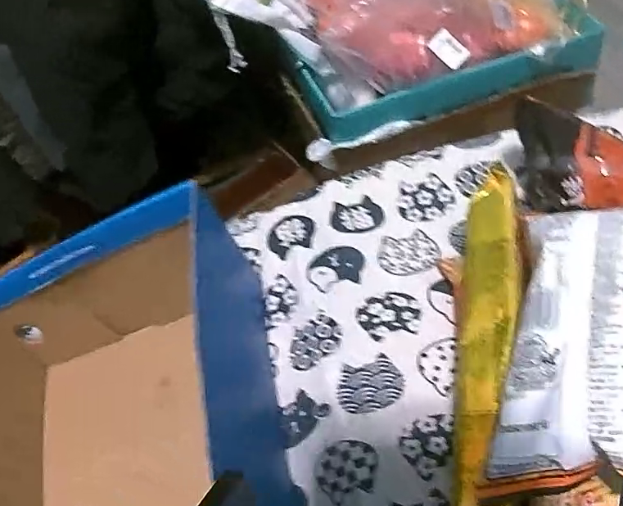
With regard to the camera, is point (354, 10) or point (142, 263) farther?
point (354, 10)

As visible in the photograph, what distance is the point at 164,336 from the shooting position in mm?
371

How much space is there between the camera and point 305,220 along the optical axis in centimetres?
37.0

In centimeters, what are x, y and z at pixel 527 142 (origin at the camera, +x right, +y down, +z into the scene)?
(13.8, -7.7, 30.6)

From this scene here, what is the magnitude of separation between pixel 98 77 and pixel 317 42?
248 mm

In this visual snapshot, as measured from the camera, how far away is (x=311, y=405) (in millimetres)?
292

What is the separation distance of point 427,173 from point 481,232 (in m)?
0.111

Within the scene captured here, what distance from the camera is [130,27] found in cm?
51.6

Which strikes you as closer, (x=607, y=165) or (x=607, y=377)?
(x=607, y=377)

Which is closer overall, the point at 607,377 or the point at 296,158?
the point at 607,377

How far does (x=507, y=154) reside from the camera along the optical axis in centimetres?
36.1

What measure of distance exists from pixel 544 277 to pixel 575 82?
44.0cm

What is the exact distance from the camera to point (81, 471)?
32.7cm

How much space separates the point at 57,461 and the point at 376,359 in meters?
0.268

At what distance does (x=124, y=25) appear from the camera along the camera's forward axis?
1.655 ft

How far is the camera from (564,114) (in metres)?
0.287

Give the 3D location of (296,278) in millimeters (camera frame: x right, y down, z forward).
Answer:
(-10, 17, 347)

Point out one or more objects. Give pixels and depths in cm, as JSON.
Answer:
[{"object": "teal tray", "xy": [464, 81], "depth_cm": 48.7}, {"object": "blue-sided box", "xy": [245, 407], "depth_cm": 24.2}]
